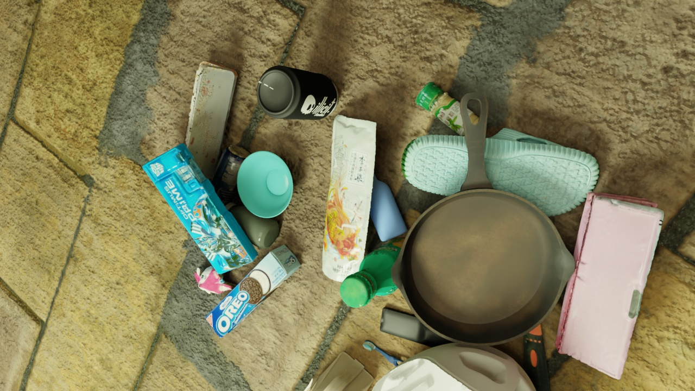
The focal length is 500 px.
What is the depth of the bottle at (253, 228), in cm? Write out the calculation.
Opposite edges: (225, 205), (280, 230)
Real size ≈ 11.4 cm
Apparent size = √((280 - 225)² + (230 - 205)²) = 60 px
Distance = focal length · real size / apparent size = 500 · 11.4 / 60 = 95.0 cm
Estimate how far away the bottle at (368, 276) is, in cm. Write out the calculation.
Opposite edges: (402, 237), (348, 306)
Real size ≈ 13.3 cm
Apparent size = √((402 - 348)² + (306 - 237)²) = 88 px
Distance = focal length · real size / apparent size = 500 · 13.3 / 88 = 75.6 cm
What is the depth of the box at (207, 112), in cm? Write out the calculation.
Opposite edges: (231, 68), (205, 177)
Real size ≈ 21.4 cm
Apparent size = √((231 - 205)² + (177 - 68)²) = 112 px
Distance = focal length · real size / apparent size = 500 · 21.4 / 112 = 95.5 cm
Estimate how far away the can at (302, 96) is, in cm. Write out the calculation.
Opposite edges: (256, 87), (336, 104)
Real size ≈ 13.4 cm
Apparent size = √((336 - 256)² + (104 - 87)²) = 82 px
Distance = focal length · real size / apparent size = 500 · 13.4 / 82 = 81.7 cm
